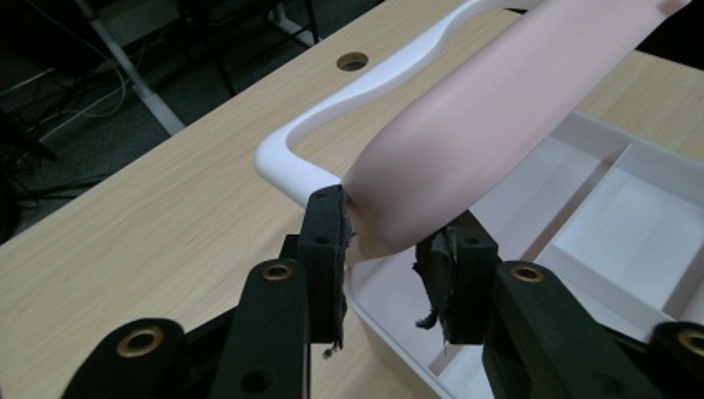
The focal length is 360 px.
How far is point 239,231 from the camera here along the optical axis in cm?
39.9

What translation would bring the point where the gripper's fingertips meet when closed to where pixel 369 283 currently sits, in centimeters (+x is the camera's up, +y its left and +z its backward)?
(-4.7, -0.2, -12.2)

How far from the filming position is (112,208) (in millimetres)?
441

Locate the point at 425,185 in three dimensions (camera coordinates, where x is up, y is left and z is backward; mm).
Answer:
(3, -17, -84)

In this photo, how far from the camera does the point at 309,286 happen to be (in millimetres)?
77

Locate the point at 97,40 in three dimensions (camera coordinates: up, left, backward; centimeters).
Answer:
(70.0, 112.3, -157.3)

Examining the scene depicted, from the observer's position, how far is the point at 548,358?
0.051 meters

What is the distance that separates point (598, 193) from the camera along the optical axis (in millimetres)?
249

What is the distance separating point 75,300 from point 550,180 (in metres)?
0.465

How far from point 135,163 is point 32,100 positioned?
1.747 meters

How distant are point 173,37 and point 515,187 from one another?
2.036 meters

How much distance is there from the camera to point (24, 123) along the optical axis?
1.583 m

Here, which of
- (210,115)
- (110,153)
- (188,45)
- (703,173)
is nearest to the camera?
(703,173)

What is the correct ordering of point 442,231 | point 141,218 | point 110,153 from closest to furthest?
1. point 442,231
2. point 141,218
3. point 110,153

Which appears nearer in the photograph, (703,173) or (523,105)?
(523,105)

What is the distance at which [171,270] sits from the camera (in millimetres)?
382

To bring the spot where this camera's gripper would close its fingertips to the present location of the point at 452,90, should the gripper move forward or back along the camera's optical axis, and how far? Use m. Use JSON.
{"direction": "back", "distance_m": 0.029}

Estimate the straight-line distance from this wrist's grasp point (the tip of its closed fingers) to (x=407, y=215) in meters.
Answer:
0.026

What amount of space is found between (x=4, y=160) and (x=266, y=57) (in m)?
1.112

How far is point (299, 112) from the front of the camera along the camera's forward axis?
0.502 meters

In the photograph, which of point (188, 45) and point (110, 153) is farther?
point (188, 45)

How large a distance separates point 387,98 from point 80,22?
1.658m

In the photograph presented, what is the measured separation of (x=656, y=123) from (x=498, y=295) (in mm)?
481

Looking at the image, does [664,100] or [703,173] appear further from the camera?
[664,100]

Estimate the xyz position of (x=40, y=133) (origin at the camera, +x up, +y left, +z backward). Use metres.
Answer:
(0.286, 1.353, -1.553)

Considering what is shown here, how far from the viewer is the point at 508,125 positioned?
8.7cm

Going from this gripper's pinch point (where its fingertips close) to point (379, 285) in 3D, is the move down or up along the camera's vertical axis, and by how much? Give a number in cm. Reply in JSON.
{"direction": "down", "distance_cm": 4.8}
